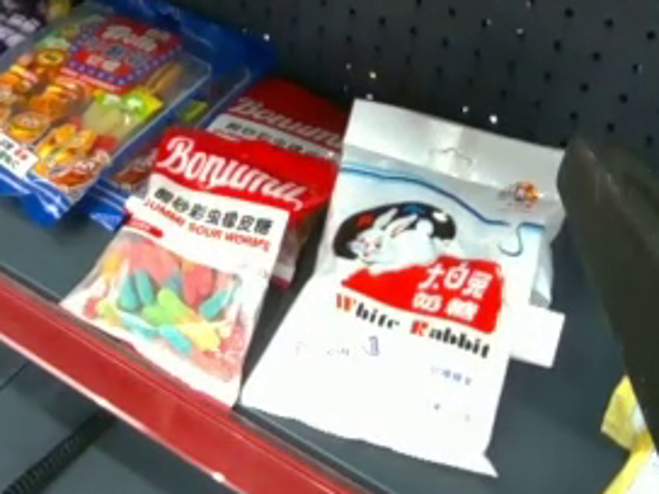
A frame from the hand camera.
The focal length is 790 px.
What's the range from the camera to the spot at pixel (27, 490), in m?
I'd say 0.824m.
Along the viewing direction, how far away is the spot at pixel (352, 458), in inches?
Estimated at 17.8in.
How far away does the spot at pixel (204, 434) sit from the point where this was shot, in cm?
46.7cm, roughly.
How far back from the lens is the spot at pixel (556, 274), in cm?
56.3cm or so.
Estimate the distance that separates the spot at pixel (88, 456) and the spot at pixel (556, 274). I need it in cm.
About 54.7cm.
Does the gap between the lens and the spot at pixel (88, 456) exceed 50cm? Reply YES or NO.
YES
